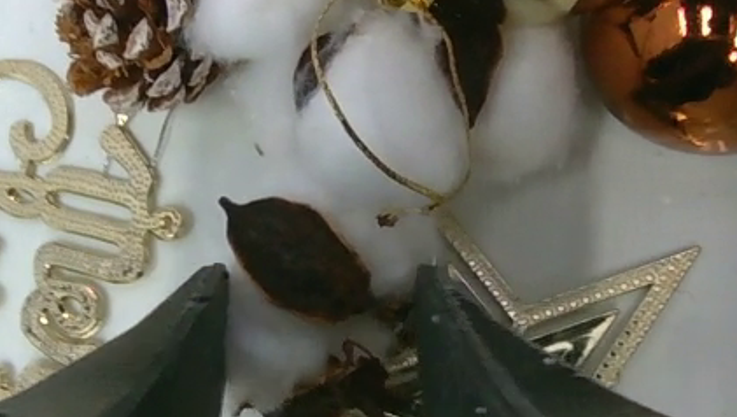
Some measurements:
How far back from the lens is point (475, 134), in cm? It's about 13.4 cm away.
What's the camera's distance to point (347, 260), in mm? That's 136 mm.
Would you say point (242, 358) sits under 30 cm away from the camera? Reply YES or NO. YES
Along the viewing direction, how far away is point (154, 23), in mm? Its depth is about 150 mm.
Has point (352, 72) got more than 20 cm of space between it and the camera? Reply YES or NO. NO
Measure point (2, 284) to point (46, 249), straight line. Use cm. They're about 1.5 cm apart.
